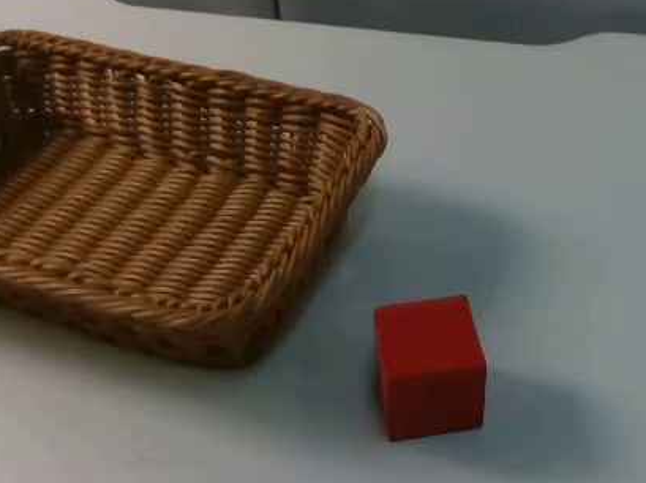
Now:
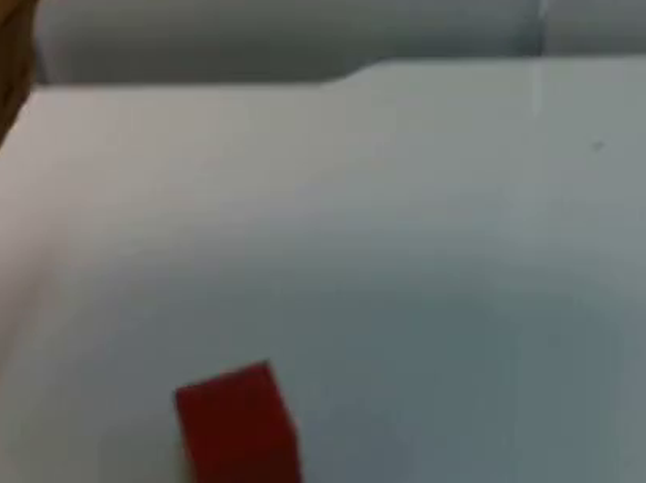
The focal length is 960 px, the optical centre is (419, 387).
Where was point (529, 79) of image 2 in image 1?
out of view
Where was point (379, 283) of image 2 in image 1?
[577, 242]
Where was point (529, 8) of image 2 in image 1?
out of view
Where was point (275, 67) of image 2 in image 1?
[503, 25]
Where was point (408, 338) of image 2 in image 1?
[598, 299]
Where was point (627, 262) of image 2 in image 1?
out of view
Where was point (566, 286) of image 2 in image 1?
out of view
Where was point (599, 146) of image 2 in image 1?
out of view
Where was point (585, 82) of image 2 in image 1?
out of view
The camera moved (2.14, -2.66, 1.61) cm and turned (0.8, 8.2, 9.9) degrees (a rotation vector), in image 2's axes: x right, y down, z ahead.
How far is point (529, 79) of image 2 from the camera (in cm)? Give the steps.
Match in image 1: out of view, so can't triangulate
Depth: about 75.8 cm
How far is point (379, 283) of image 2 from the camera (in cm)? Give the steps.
Match in image 1: (577, 242)
Lens distortion: small
Corrected for the turn = (577, 242) rotated by (-0.8, -8.2, -9.9) degrees = (413, 244)
Parallax in y = 244 - 283 = -39 px
Pixels from centre = 244 - 387 = -143 px
Depth = (focal length * move down - pixels from centre * move ahead) / parallax = (960 * (-2.66) - (-143) * 1.61) / (-39) = (-2553.6 - (-230.23)) / (-39) = -2323.37 / (-39) = 59.6 cm
